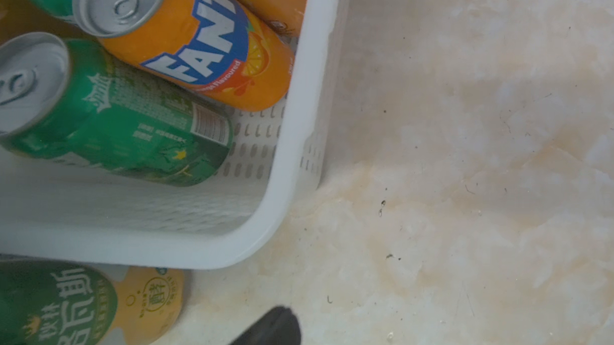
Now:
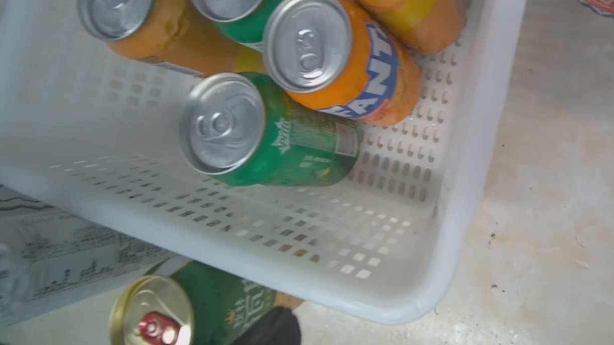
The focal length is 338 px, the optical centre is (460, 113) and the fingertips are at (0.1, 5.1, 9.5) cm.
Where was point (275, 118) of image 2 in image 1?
[88, 72]
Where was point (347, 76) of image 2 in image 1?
[167, 16]
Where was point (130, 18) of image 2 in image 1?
out of view
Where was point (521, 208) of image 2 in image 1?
[409, 169]
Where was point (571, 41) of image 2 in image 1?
[438, 6]
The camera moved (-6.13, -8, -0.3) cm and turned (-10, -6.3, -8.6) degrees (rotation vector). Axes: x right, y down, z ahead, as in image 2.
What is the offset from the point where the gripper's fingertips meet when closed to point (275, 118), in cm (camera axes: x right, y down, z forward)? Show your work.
Match in image 1: (88, 72)
Lens distortion: small
Corrected for the turn = (88, 72) rotated by (10, 6.3, 8.6) degrees = (160, -32)
Parallax in y = -32 - 118 = -150 px
Pixels from centre = -32 - 113 = -145 px
Depth = (focal length × move down - pixels from centre × move ahead) / parallax = (338 × (-8) - (-145) × (-0.3)) / (-150) = (-2704 - 43.5) / (-150) = -2747.5 / (-150) = 18.3 cm
Right of the camera = (x - centre x) × depth / focal length = (275 - 460) × 18.3 / 338 = -10.0 cm
Down from the camera = (y - centre y) × depth / focal length = (118 - 113) × 18.3 / 338 = 0.3 cm
From the fingertips = (right, down, depth) - fingertips = (-10.0, 0.3, 18.3) - (0.1, 5.1, 9.5) = (-10.1, -4.8, 8.8) cm
Between the fingers? no
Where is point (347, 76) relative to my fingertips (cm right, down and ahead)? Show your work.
Match in image 1: (167, 16)
Lens distortion: small
Corrected for the turn = (167, 16) rotated by (10, 6.3, 8.6) degrees = (229, -81)
Parallax in y = -81 - 76 = -157 px
Pixels from centre = -81 - 113 = -194 px
Depth = (focal length × move down - pixels from centre × move ahead) / parallax = (338 × (-8) - (-194) × (-0.3)) / (-157) = (-2704 - 58.2) / (-157) = -2762.2 / (-157) = 17.6 cm
Right of the camera = (x - centre x) × depth / focal length = (347 - 460) × 17.6 / 338 = -5.9 cm
Down from the camera = (y - centre y) × depth / focal length = (76 - 113) × 17.6 / 338 = -1.9 cm
From the fingertips = (right, down, depth) - fingertips = (-5.9, -1.9, 17.6) - (0.1, 5.1, 9.5) = (-6.0, -7.0, 8.1) cm
Between the fingers? no
